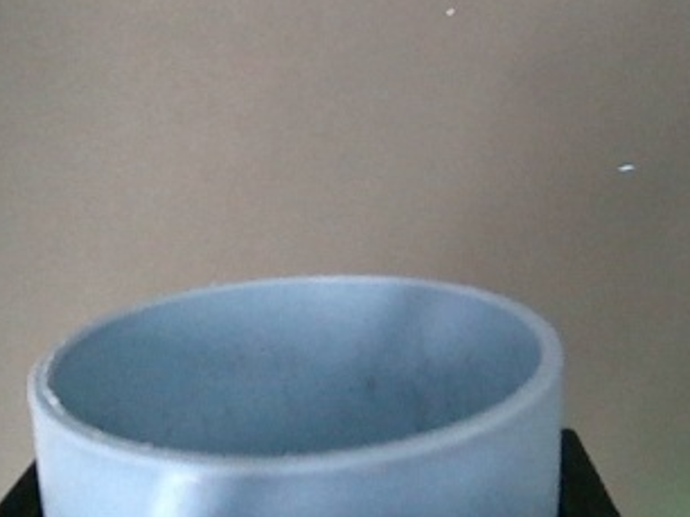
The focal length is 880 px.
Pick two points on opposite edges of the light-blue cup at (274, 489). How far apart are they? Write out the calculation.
Physical size ≈ 6.8 cm
Edges: (43, 489), (558, 489)
Size in pixels = 558 − 43 = 515 px
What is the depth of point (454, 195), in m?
0.601
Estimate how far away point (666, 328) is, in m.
0.650
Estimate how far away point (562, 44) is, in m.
0.526
